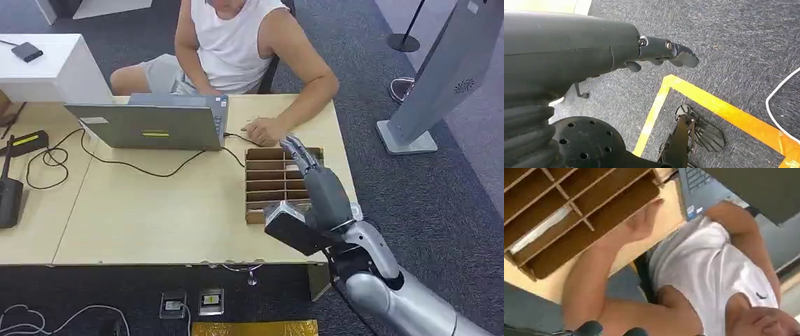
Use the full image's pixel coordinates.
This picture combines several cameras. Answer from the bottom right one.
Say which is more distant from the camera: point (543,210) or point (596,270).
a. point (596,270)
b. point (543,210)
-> a
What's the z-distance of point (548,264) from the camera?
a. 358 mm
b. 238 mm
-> a
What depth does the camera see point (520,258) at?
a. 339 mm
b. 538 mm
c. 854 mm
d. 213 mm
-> a
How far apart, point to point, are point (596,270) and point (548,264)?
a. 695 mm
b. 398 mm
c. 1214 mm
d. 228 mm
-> d
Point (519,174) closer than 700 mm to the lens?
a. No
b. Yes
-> b
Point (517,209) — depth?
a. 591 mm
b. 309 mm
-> b
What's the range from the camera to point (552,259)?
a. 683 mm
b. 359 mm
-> b
